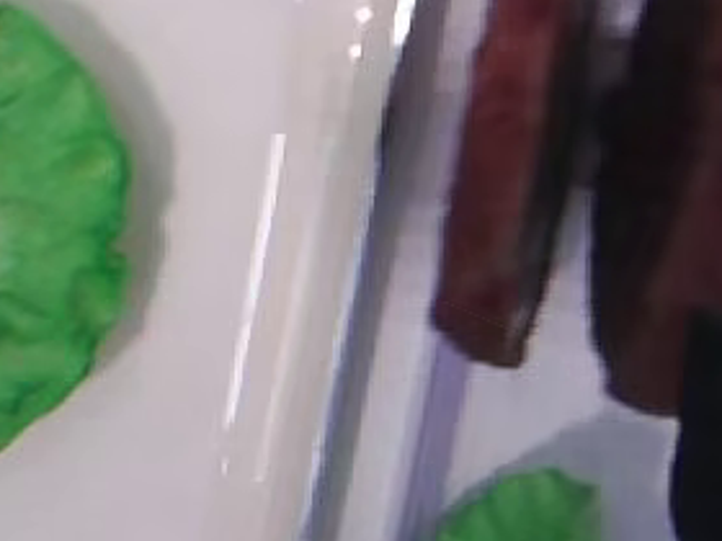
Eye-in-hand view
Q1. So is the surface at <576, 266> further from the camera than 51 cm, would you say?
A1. No

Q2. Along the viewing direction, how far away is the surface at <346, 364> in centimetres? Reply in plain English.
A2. Approximately 30.3 cm.

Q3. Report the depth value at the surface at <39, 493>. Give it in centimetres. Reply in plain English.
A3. Depth: 31.7 cm.

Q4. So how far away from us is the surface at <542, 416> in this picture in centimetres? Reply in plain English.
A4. Estimated at 30.4 cm.

